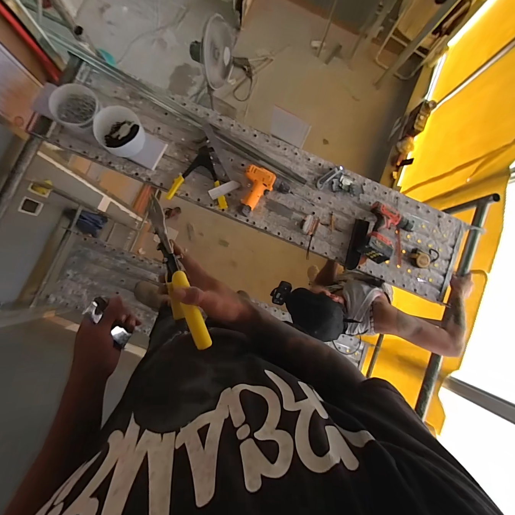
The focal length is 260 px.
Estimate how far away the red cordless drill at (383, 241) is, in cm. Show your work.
Edge pixels: (395, 209), (377, 263)
Real size ≈ 22.6 cm
Apparent size = sqrt((395 - 377)^2 + (263 - 209)^2) = 57 px
Depth = focal length * real size / apparent size = 260 * 22.6 / 57 = 103.1 cm
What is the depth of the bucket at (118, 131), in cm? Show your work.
Edge pixels: (92, 131), (145, 131)
Real size ≈ 19.3 cm
Apparent size = 145 - 92 = 53 px
Depth = focal length * real size / apparent size = 260 * 19.3 / 53 = 94.7 cm
